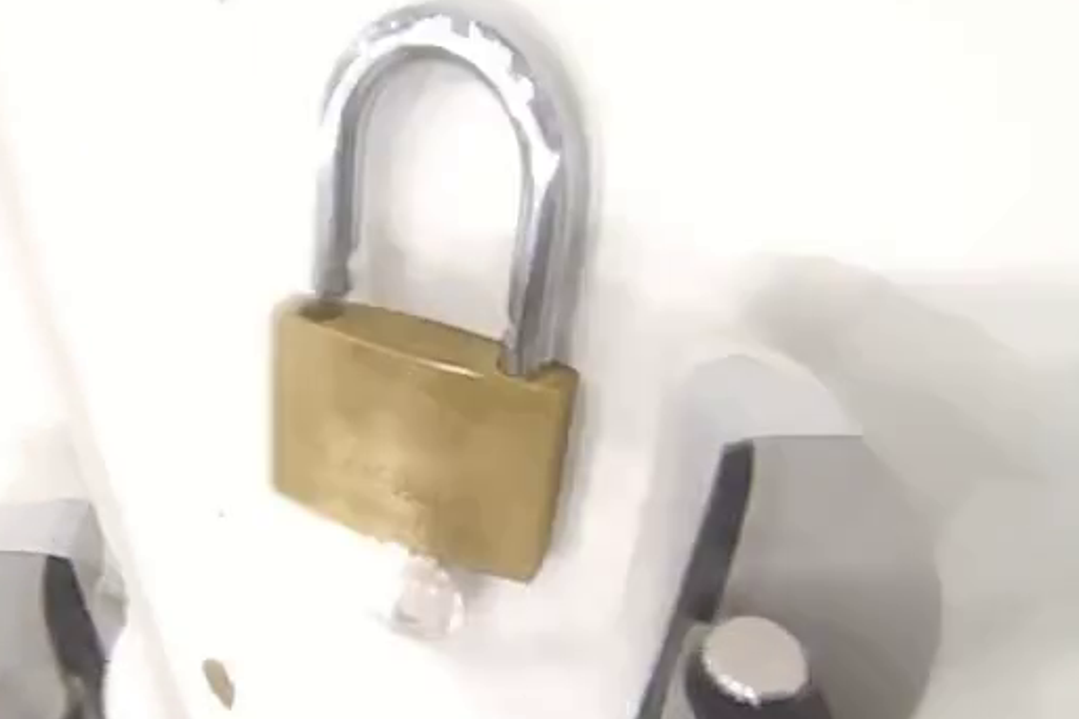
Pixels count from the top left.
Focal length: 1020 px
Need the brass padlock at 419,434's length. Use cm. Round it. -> 7 centimeters.
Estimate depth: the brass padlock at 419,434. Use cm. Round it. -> 14 centimeters.
